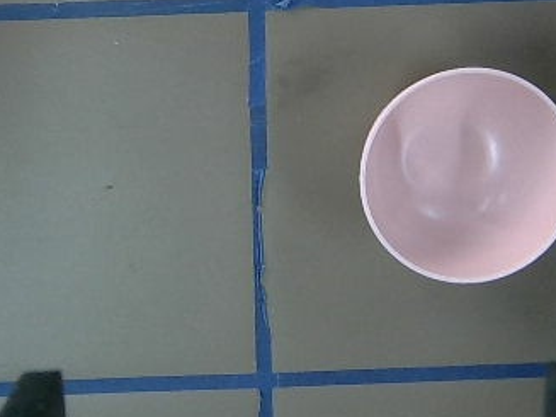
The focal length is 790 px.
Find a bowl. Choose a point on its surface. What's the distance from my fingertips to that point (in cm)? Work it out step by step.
Where the fingertips would meet: at (300, 386), depth ~ 16.0 cm
Bowl: at (468, 174), depth ~ 47.5 cm
Forward = object depth - fingertip depth = 47.5 - 16.0 = 31.5 cm
Right of the fingertips ~ 12.5 cm
Down from the fingertips ~ -1.4 cm
Straight-line distance = sqrt(forward**2 + right**2 + down**2) = sqrt(31.5**2 + 12.5**2 + (-1.4)**2) = 33.9 cm
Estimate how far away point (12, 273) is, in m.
0.486
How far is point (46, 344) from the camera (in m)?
0.493
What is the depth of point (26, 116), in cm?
47.2
